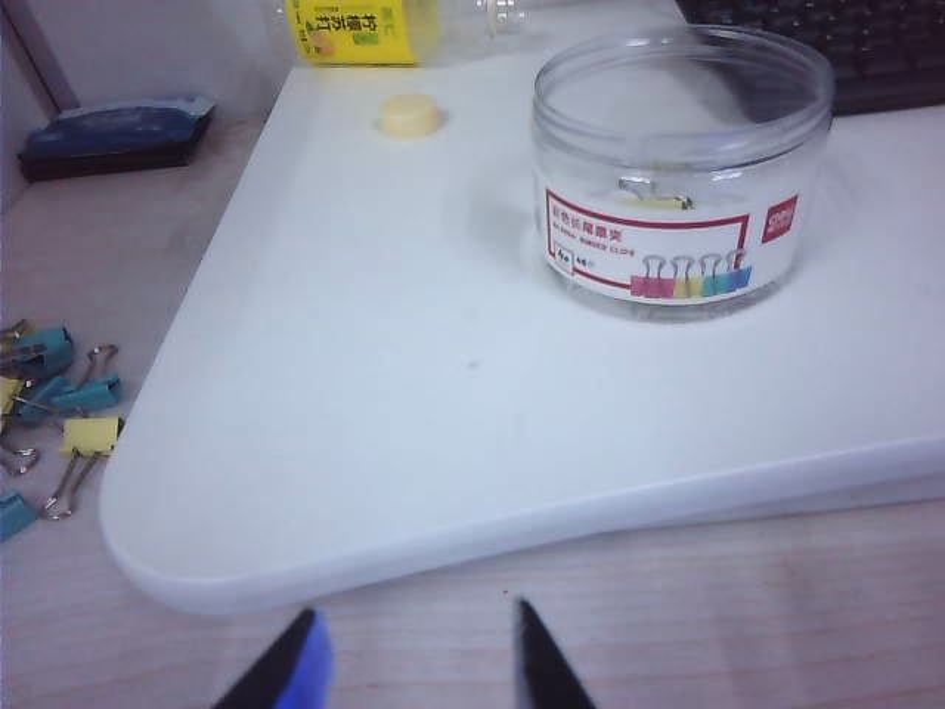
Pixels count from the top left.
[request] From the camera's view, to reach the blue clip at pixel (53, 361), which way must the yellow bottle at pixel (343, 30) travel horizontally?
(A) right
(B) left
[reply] (B) left
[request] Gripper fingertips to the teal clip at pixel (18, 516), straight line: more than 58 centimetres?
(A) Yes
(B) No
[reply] (B) No
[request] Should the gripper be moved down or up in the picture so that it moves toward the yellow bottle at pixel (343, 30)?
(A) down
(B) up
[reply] (B) up
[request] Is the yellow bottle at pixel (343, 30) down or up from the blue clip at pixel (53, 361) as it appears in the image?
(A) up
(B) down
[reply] (A) up
